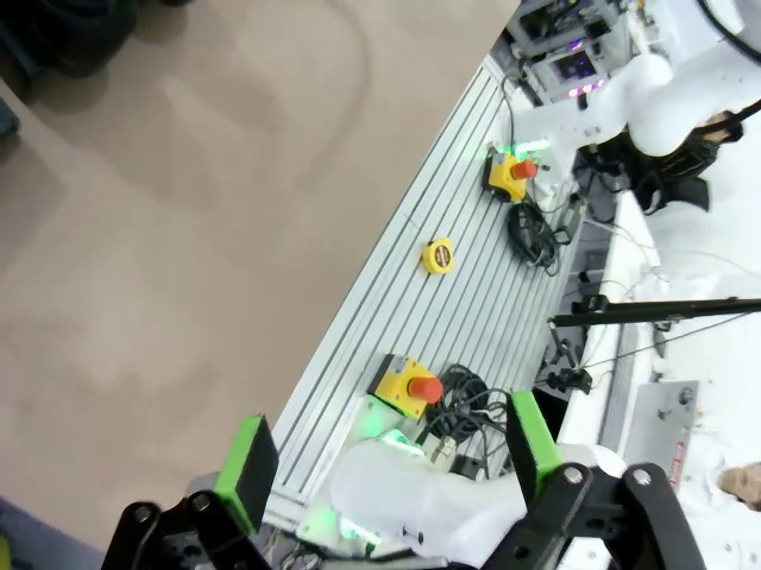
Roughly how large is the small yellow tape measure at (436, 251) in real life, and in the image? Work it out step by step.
Physical size ≈ 5.9 cm
Endpoints: (436, 239), (438, 274)
Size in the image = √((438 - 436)² + (274 - 239)²) = 35 px
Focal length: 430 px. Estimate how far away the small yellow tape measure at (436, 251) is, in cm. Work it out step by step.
Distance from the camera = focal length · physical size / size in the image = 430 · 5.9 / 35 = 72.5 cm
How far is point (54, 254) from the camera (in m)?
0.289
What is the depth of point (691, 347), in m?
1.706
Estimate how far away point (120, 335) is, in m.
0.326
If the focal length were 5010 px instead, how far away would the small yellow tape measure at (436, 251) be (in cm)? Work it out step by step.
Distance from the camera = focal length · physical size / size in the image = 5010 · 5.9 / 35 = 844.5 cm
